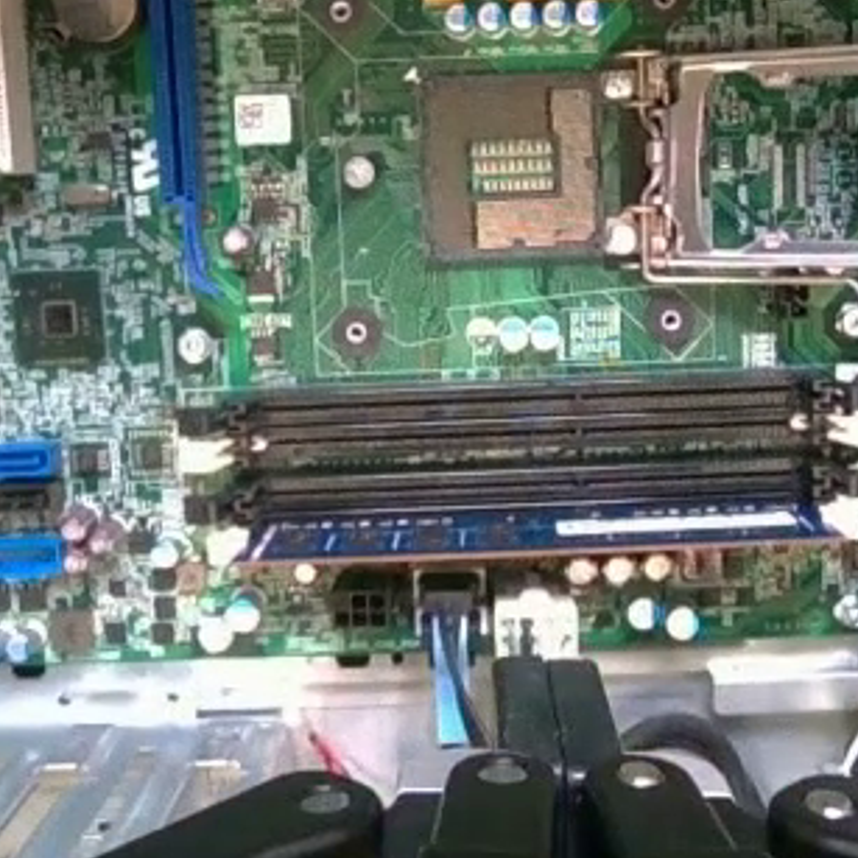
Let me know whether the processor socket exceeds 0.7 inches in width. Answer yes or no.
yes
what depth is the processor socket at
10 inches
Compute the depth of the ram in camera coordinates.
10 inches
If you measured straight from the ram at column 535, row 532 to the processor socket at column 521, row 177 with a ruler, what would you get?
3 inches
